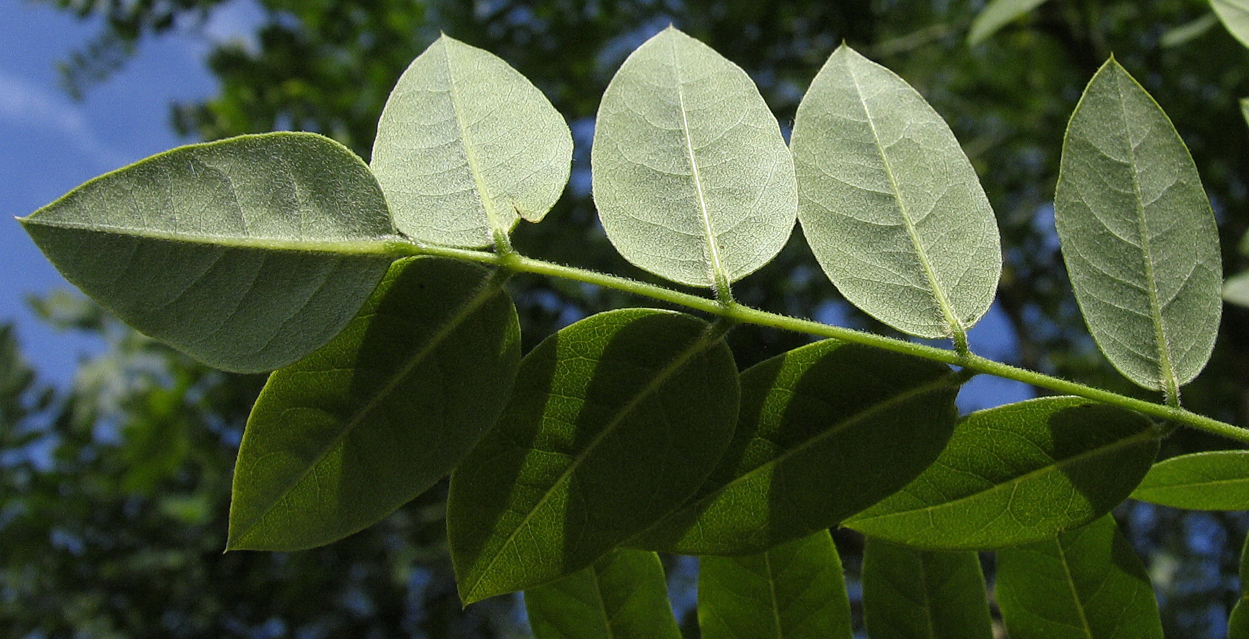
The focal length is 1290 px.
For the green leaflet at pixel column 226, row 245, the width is 32 mm.
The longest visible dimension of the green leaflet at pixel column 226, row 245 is 50 mm.
